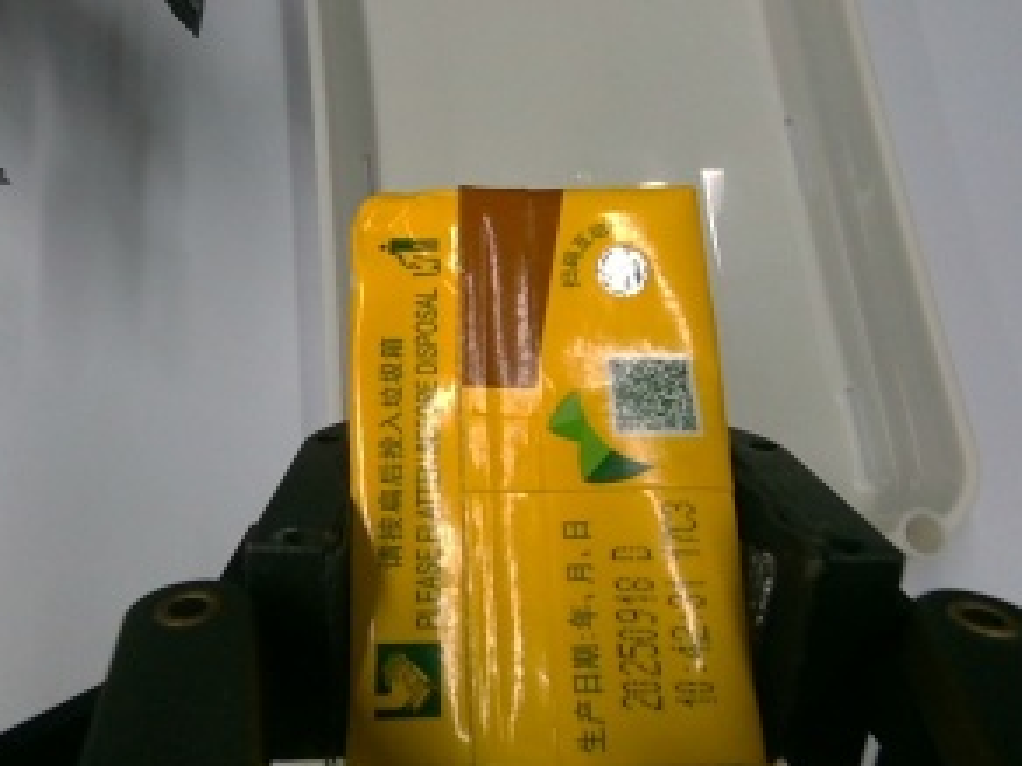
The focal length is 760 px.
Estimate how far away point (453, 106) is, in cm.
31.7
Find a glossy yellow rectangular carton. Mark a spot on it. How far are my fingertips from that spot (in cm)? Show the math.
Where the fingertips would meet: pixel (521, 464), depth ≈ 11.2 cm
Glossy yellow rectangular carton: pixel (544, 473), depth ≈ 7.9 cm
Ahead = object depth - fingertip depth = 7.9 - 11.2 = -3.3 cm
Right of the fingertips ≈ 0.0 cm
Down from the fingertips ≈ -0.1 cm
Distance = sqrt(ahead^2 + right^2 + down^2) = sqrt((-3.3)^2 + 0.0^2 + (-0.1)^2) = 3.3 cm
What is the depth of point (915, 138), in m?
0.315
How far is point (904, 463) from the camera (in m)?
0.269
